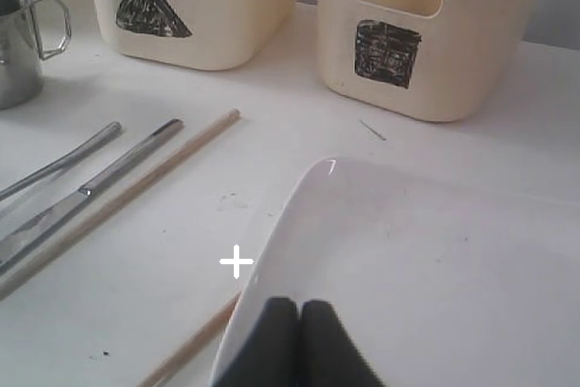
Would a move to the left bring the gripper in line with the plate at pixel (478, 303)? Nope
